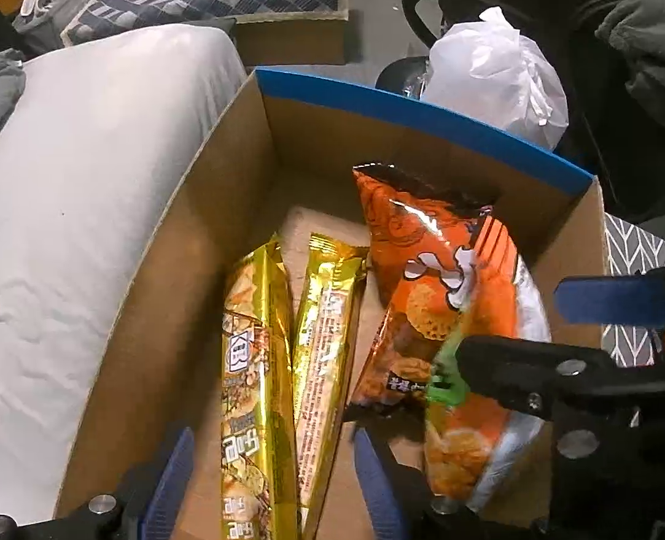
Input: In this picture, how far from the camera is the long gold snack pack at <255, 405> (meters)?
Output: 0.185 meters
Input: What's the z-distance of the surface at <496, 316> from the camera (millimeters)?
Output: 142 millimeters
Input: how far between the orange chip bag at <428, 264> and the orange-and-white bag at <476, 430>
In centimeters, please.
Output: 8.9 centimeters
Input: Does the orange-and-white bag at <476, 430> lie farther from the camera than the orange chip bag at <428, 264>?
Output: No
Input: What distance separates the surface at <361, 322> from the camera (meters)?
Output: 0.247 meters
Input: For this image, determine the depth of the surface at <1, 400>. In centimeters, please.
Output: 44.9 centimeters
